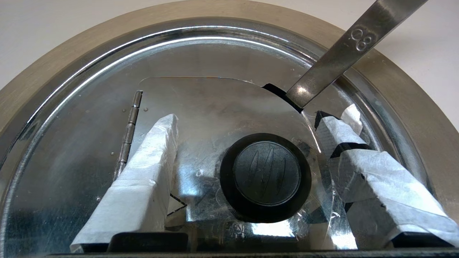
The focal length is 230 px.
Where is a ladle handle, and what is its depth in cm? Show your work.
Location: (341, 53)
Edges: (342, 35), (361, 57)
Size in pixels = √((361 − 342)² + (57 − 35)²) = 29 px
True size ≈ 1.5 cm
Depth = focal length × true size ÷ size in pixels = 230 × 1.5 ÷ 29 = 11.9 cm
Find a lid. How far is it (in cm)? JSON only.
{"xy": [215, 100], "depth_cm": 11.5}
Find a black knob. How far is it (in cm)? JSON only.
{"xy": [265, 177], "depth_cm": 11.1}
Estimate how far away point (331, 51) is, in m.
0.13
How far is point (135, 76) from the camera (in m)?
0.14
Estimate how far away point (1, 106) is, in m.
0.13
